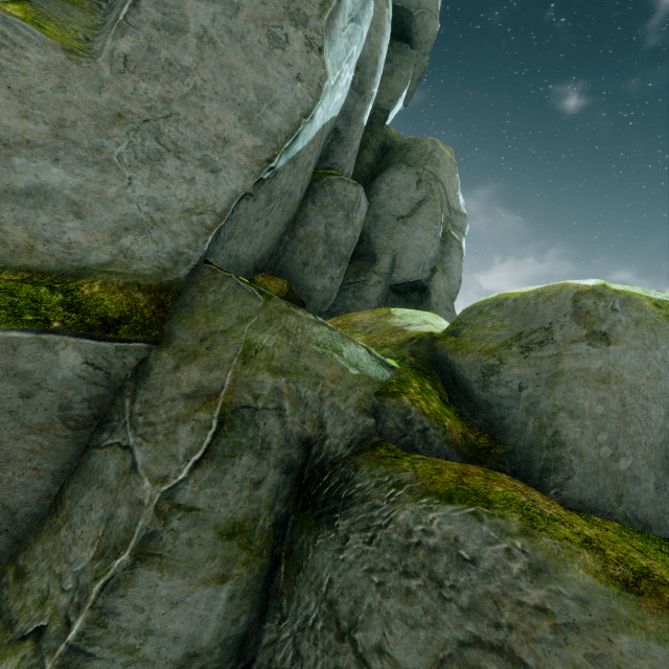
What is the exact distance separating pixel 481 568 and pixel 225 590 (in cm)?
200

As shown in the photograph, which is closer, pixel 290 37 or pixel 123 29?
pixel 123 29

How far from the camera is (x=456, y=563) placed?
2576 millimetres

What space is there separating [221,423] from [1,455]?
194cm

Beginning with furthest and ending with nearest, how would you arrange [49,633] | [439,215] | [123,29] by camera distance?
[439,215], [123,29], [49,633]

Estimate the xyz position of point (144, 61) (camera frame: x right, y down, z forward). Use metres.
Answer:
(-2.45, -3.53, 4.32)

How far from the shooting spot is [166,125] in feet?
14.5

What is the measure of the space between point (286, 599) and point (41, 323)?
3.33 m

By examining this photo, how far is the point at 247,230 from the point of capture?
17.7ft

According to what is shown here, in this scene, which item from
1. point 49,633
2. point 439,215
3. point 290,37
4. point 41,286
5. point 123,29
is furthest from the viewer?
point 439,215

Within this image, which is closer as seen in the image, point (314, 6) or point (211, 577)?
point (211, 577)

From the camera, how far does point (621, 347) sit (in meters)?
3.51

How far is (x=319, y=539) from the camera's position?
3129mm

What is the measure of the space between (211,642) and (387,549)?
5.05 feet

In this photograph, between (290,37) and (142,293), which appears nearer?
(142,293)

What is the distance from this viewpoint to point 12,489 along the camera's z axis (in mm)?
2908

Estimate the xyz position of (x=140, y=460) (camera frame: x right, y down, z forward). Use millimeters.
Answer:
(-1567, 1018, 2703)

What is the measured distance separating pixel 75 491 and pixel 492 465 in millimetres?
3982

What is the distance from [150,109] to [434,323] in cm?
531

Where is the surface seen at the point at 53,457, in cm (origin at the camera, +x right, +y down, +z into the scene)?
(-257, 113, 306)

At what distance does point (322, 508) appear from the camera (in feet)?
11.0

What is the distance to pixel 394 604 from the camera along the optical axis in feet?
8.93

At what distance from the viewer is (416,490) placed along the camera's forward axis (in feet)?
9.40
